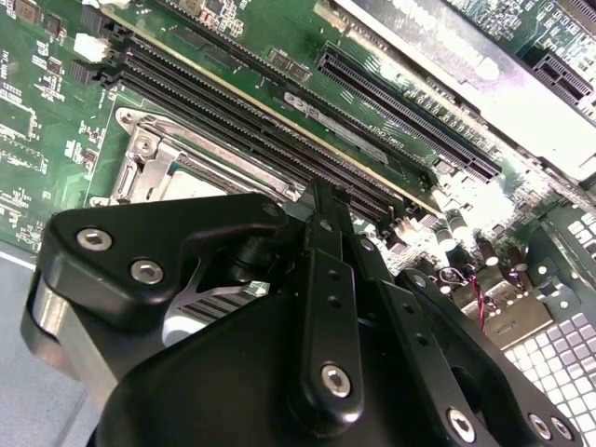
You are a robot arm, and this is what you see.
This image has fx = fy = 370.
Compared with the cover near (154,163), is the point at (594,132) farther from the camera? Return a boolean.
False
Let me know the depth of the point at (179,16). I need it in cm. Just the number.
13
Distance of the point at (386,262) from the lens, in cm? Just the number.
20
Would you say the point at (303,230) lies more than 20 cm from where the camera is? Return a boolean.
False
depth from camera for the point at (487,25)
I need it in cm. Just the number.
13
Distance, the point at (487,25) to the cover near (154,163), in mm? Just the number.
144
